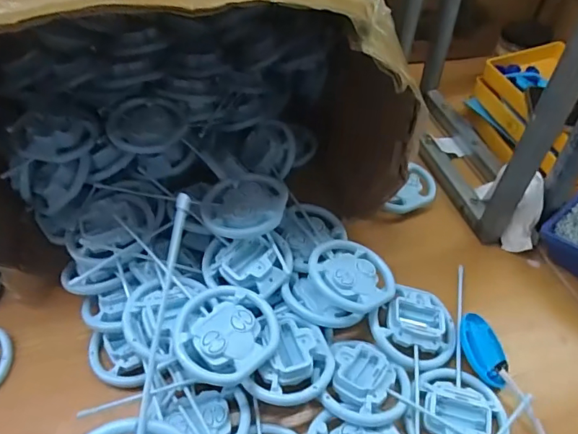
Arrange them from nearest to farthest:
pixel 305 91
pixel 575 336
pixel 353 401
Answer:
pixel 353 401 < pixel 575 336 < pixel 305 91

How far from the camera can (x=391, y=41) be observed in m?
0.48

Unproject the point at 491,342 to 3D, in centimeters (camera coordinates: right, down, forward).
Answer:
(22.4, 13.8, 53.2)

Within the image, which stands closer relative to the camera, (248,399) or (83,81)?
(248,399)

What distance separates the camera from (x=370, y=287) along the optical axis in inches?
21.43

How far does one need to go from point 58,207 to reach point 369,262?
0.39 metres

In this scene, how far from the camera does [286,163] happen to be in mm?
664

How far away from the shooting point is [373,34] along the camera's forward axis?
44.2cm

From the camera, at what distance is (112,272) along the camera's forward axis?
22.45 inches

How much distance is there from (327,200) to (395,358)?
241 millimetres

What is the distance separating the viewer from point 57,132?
0.59 metres

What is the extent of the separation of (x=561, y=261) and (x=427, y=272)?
0.536 ft

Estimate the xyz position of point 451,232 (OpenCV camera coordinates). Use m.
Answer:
(0.227, 0.022, 0.669)

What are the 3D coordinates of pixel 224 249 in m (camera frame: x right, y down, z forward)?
(-0.076, 0.038, 0.563)

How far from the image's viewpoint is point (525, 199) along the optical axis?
61.0 centimetres

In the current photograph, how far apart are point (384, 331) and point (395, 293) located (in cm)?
4.7

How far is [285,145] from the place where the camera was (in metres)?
0.66

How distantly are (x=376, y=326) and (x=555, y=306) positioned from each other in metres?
0.24

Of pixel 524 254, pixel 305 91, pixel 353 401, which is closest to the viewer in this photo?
pixel 353 401

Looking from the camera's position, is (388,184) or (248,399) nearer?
(248,399)

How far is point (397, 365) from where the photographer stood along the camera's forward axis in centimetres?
52.1

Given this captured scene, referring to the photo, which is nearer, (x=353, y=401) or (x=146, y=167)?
(x=353, y=401)

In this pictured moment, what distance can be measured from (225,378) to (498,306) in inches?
14.47
